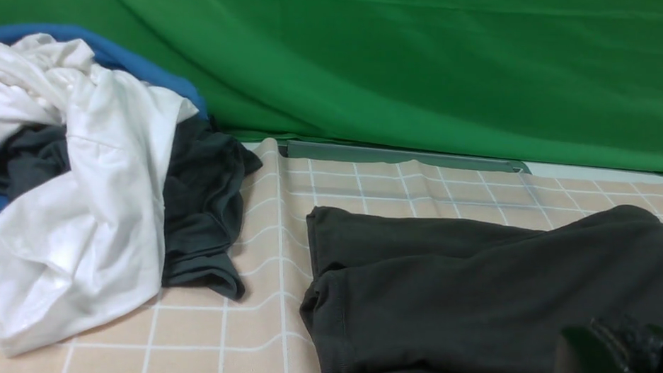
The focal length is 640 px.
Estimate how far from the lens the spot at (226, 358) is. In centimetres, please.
43.1
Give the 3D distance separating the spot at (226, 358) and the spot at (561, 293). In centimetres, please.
25.0
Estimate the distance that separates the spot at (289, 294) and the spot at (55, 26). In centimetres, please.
33.3
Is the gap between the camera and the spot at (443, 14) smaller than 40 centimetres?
no
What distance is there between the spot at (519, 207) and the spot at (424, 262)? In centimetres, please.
20.3
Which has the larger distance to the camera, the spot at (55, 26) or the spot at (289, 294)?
spot at (55, 26)
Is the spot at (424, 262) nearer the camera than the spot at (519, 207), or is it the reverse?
spot at (424, 262)
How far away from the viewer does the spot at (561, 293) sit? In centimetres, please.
47.2
